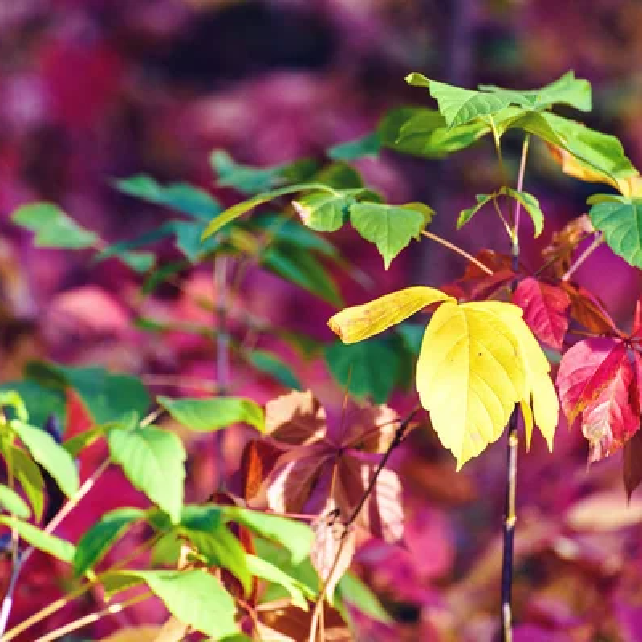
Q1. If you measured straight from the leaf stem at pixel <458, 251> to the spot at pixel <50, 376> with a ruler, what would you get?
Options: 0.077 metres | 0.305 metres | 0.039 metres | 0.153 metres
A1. 0.305 metres

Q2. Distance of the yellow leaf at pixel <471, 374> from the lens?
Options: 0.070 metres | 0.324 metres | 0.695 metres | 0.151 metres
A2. 0.695 metres

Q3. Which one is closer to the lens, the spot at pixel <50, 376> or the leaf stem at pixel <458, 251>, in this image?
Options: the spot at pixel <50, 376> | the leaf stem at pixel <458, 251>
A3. the leaf stem at pixel <458, 251>

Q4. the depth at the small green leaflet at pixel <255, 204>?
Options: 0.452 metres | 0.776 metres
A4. 0.776 metres

